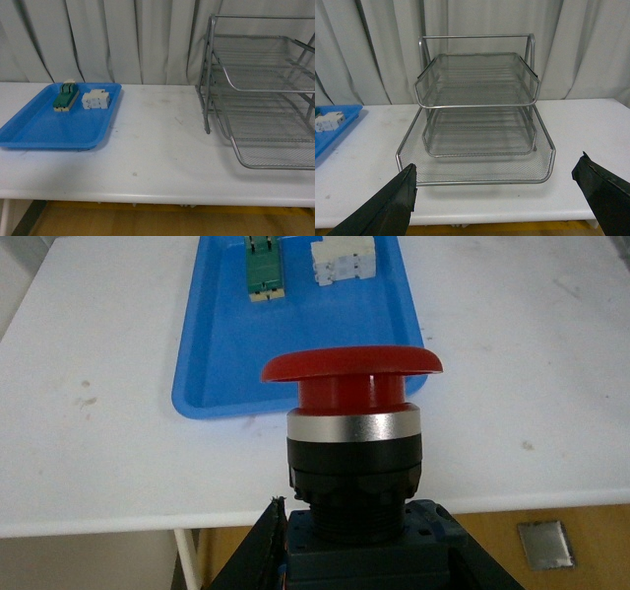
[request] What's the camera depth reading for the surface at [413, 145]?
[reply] It's about 385 millimetres away.
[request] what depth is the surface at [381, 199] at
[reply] 73 millimetres, roughly.
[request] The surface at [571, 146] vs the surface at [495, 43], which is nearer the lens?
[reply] The surface at [571, 146] is closer.
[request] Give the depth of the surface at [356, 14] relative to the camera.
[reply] 572 millimetres from the camera.
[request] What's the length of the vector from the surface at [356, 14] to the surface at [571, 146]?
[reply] 720 millimetres or so.
